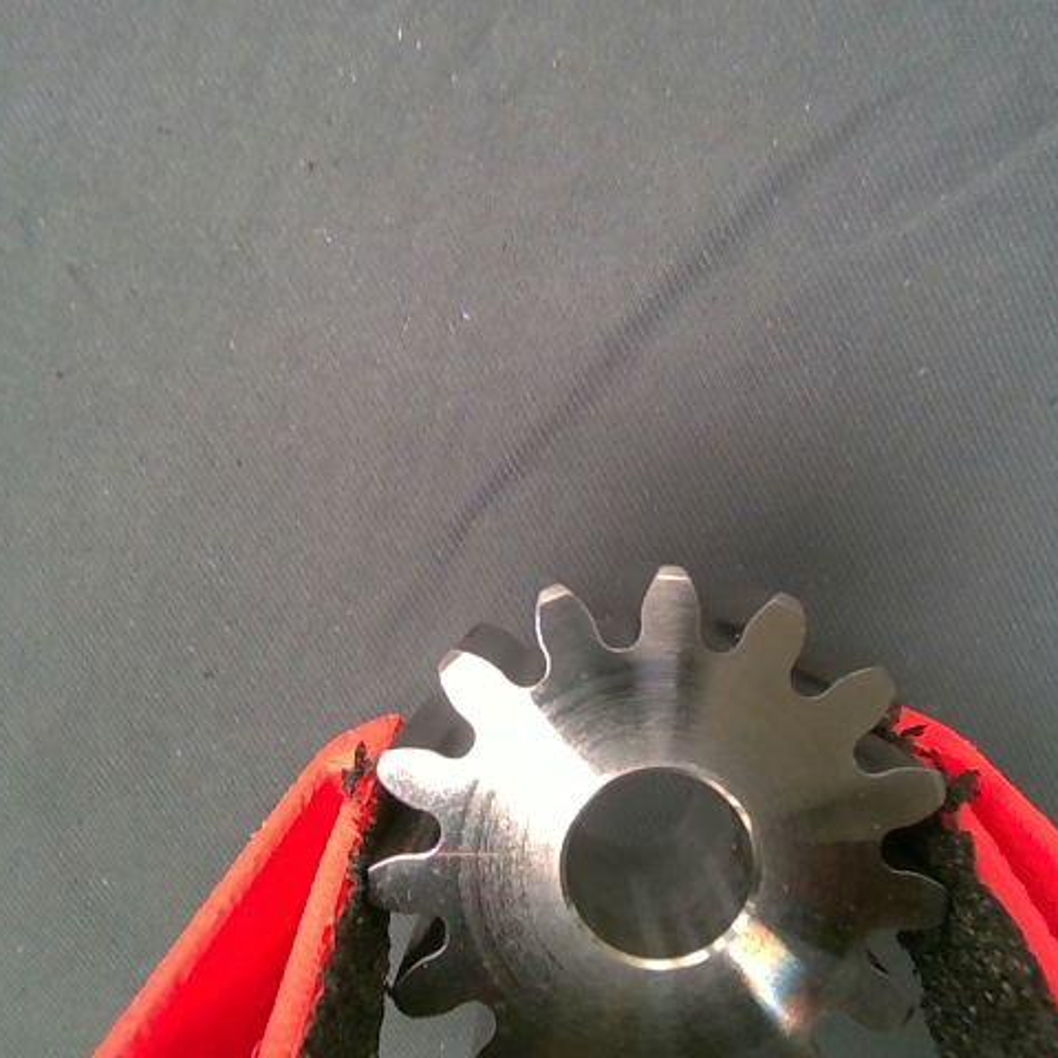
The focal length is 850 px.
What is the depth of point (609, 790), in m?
0.07
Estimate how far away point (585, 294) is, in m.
0.14
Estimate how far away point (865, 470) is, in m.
0.14
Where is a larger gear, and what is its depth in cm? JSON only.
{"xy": [664, 851], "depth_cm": 7.2}
